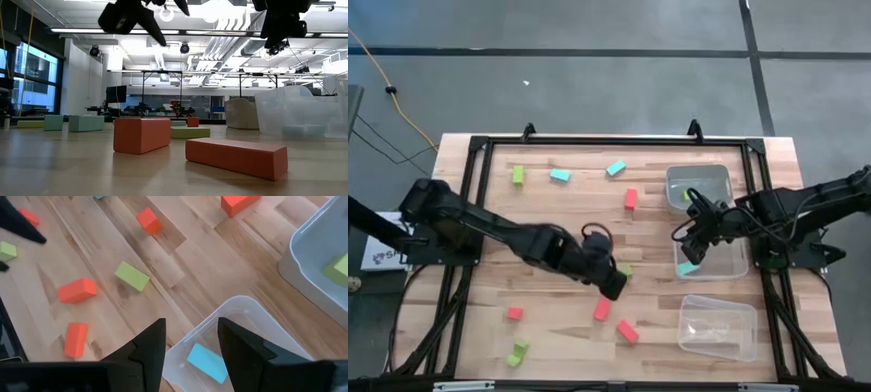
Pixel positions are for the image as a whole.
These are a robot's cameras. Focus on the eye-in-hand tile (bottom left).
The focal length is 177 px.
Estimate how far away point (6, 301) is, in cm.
40.4
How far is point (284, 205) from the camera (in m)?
0.285
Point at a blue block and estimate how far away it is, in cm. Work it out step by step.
Pixel: (206, 362)
Opposite edges: (203, 371), (215, 353)
Span in the image = sqrt((215 - 203)^2 + (371 - 353)^2) = 22 px
Physical span: about 3.2 cm
Depth = focal length * physical span / span in the image = 177 * 3.2 / 22 = 25.7 cm
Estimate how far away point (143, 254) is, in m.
0.336
